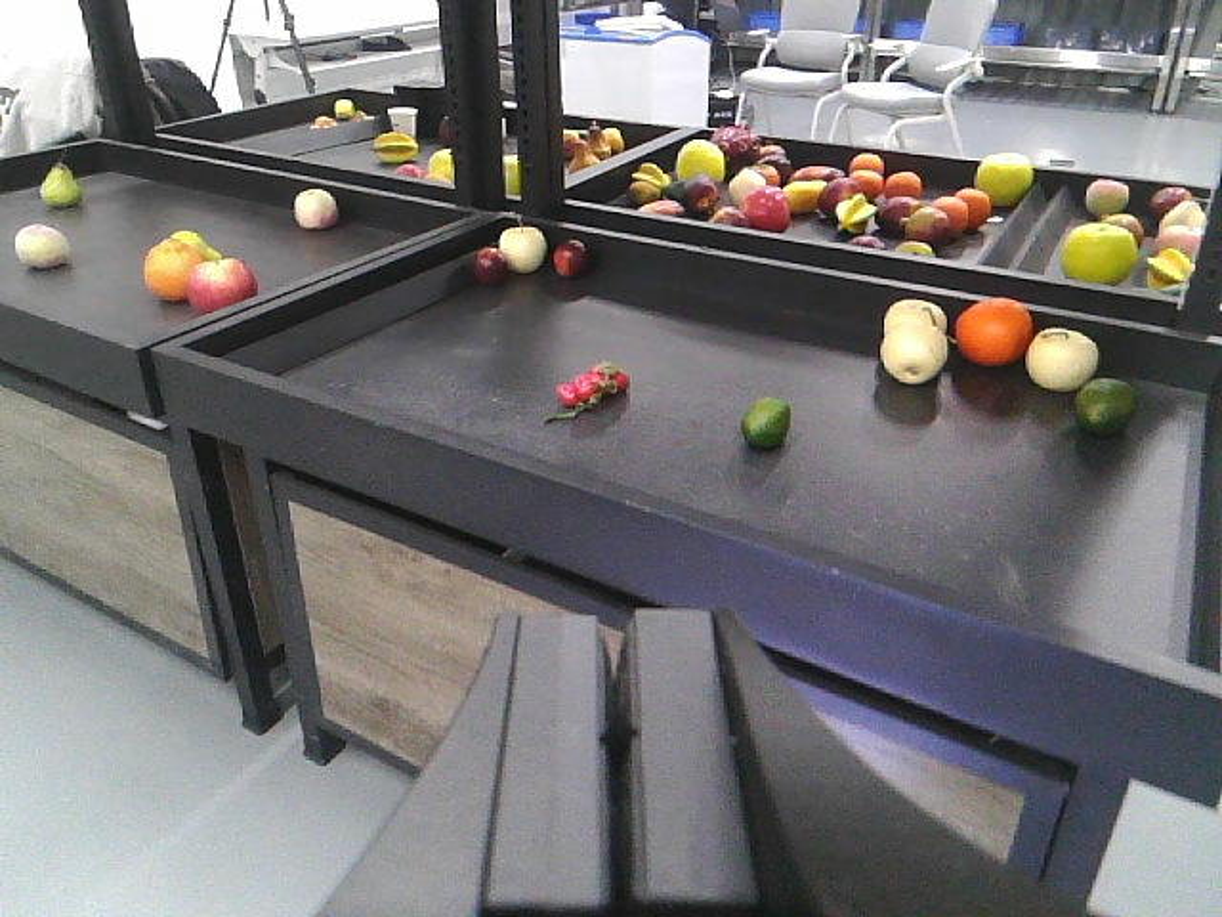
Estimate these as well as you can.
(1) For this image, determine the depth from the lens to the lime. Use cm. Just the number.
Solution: 104.2
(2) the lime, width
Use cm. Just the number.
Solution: 5.4
